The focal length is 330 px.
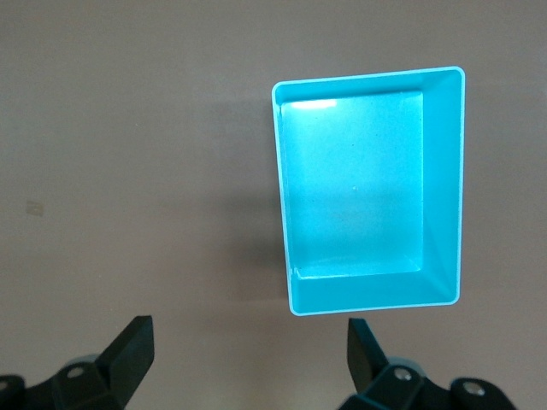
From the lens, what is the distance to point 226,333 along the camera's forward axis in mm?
585

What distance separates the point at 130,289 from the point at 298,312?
0.30 metres

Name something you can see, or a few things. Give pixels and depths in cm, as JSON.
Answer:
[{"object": "box", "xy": [376, 295], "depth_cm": 49.7}]

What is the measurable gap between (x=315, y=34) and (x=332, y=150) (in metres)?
0.17

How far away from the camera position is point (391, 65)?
50.0 centimetres

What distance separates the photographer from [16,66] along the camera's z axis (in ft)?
1.67

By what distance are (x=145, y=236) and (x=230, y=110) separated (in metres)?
0.25

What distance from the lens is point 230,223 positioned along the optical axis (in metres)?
0.55

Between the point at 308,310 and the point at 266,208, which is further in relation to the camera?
the point at 266,208

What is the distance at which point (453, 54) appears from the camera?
0.50 meters

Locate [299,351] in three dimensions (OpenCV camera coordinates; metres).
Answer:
(0.043, 0.260, 0.590)

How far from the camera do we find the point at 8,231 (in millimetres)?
557

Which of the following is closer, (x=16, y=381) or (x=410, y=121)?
(x=16, y=381)

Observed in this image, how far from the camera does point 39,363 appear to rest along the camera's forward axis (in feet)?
1.98

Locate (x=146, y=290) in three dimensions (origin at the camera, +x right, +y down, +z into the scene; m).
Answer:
(-0.225, 0.147, 0.573)

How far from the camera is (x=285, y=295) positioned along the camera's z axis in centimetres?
57.1

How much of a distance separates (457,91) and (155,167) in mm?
451

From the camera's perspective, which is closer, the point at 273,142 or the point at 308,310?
the point at 308,310
